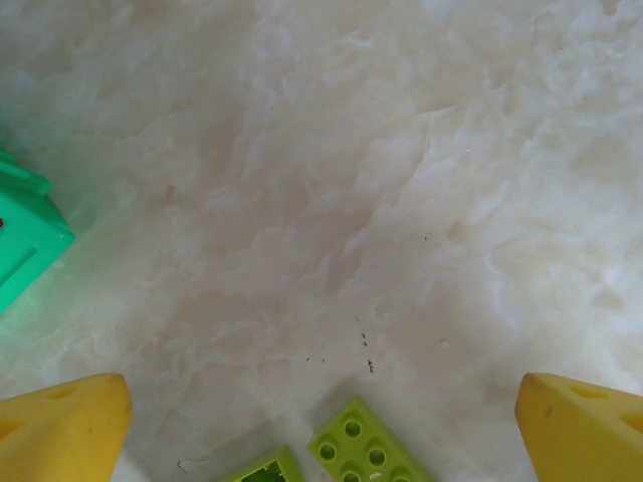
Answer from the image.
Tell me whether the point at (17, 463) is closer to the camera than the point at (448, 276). Yep.
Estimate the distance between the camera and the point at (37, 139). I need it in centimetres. ~25.9 cm.
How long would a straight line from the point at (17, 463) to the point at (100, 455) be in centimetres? ~2.4 cm.
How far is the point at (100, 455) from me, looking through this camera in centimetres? ~8.3 cm.
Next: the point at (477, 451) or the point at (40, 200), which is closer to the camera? The point at (477, 451).
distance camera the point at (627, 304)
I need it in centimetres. ~19.1 cm.
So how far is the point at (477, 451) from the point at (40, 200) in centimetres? ~28.0 cm.
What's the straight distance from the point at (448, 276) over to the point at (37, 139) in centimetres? ~27.4 cm.
